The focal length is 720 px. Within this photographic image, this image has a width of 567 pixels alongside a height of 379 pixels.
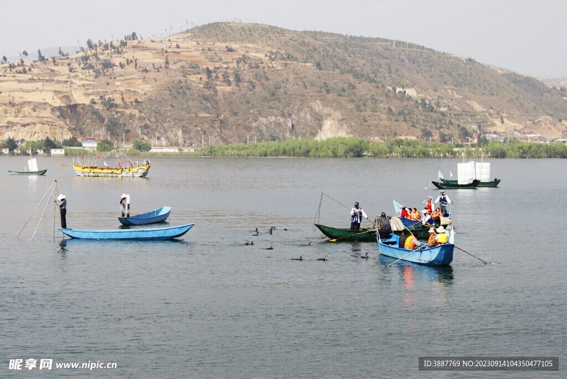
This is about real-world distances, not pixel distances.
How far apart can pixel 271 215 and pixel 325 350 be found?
156ft

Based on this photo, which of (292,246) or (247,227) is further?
(247,227)

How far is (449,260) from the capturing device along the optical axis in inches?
1802

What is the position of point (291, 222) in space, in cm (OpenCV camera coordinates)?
(80, 325, 7162)

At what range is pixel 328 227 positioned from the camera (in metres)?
56.8

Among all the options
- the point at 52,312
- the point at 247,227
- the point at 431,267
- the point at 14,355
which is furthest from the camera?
the point at 247,227

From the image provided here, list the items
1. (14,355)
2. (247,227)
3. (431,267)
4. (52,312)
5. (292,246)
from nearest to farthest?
(14,355) → (52,312) → (431,267) → (292,246) → (247,227)

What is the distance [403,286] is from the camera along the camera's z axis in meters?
41.2

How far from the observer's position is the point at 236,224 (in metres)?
69.0

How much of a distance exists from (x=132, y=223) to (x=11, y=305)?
3003 cm

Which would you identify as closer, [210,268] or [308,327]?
[308,327]

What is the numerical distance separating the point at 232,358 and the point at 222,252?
77.0 feet

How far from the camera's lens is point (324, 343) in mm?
31172

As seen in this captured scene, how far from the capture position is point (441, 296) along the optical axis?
1535 inches

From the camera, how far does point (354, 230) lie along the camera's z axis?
57031 mm

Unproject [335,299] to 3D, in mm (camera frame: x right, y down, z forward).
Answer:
(2775, 5845, 38219)

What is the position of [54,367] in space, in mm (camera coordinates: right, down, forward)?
(-8902, 6889, 28016)

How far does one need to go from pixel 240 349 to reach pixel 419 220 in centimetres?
3162

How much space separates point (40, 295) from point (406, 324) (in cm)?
1938

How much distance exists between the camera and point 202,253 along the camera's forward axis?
5175 centimetres

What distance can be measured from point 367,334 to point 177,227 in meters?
27.1

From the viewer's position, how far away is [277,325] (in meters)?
33.5

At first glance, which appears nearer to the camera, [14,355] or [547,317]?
[14,355]
